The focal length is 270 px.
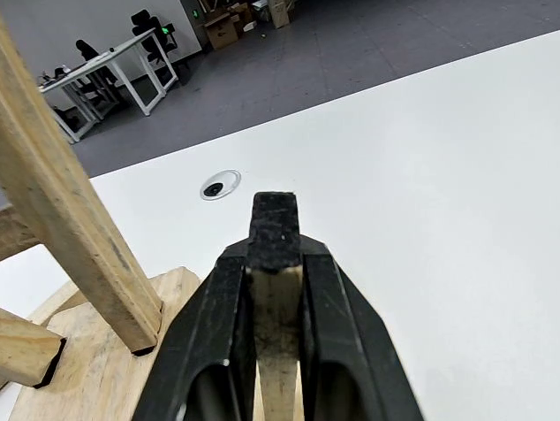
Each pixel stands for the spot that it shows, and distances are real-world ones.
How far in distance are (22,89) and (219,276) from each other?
4.43 inches

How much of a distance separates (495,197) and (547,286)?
0.253 feet

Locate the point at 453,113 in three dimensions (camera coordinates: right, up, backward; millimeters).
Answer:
(187, 104, -298)

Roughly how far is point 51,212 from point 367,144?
28.7 cm

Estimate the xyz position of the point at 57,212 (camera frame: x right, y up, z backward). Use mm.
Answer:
(-98, -1, -118)

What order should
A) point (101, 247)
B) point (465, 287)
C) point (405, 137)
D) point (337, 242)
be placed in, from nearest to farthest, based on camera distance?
point (101, 247), point (465, 287), point (337, 242), point (405, 137)

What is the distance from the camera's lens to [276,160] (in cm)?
34.6

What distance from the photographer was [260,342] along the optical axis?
0.249ft

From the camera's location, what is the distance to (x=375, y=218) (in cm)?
23.4

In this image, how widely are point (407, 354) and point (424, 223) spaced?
0.104 metres

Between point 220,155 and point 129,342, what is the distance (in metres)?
0.290

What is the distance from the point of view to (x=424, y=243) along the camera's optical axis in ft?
0.669

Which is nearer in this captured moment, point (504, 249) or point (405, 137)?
point (504, 249)

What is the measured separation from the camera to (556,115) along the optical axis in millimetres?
251

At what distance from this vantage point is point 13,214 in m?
0.120

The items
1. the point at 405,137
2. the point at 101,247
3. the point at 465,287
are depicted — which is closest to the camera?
the point at 101,247

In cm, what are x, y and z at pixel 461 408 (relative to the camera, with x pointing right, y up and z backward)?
(9.5, -10.3, -13.3)

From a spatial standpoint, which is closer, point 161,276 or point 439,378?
point 439,378

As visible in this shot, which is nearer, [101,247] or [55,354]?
[101,247]

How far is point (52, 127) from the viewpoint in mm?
120

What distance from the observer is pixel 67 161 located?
0.128 metres

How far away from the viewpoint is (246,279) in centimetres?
6.7

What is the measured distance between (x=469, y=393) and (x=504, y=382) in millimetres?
19
